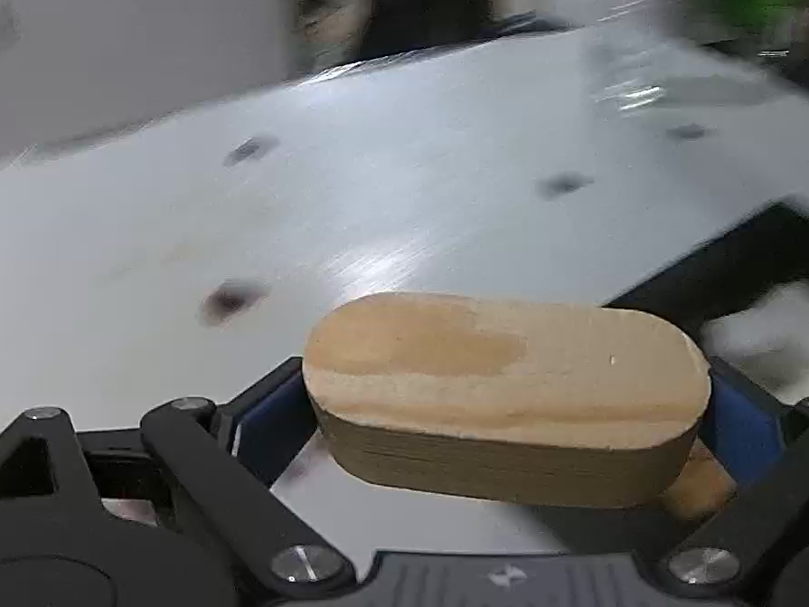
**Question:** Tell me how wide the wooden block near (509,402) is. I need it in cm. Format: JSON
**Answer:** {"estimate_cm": 3.6}

